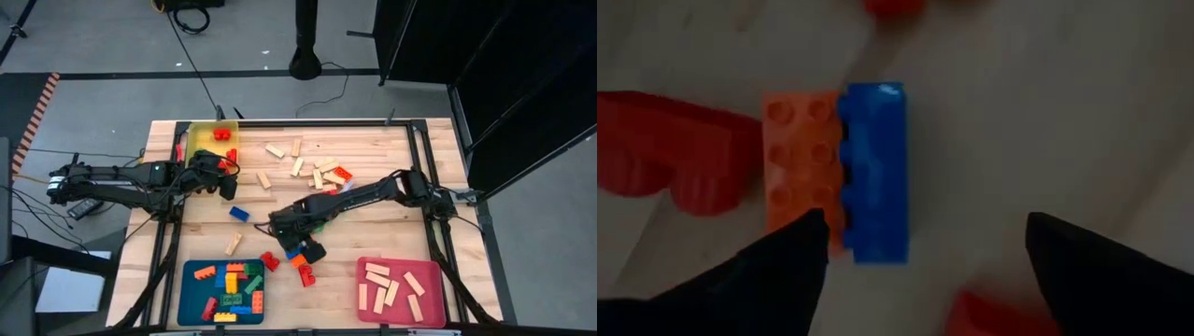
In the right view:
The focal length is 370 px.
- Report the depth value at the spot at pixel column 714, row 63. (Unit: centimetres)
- 16.2 centimetres
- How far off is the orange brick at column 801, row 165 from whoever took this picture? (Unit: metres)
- 0.130 metres
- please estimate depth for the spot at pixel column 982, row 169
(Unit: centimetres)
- 15.9 centimetres
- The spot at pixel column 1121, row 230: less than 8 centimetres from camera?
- no
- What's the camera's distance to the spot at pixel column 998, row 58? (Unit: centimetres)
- 15.5 centimetres
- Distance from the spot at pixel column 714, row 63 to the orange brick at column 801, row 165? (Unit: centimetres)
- 7.3 centimetres
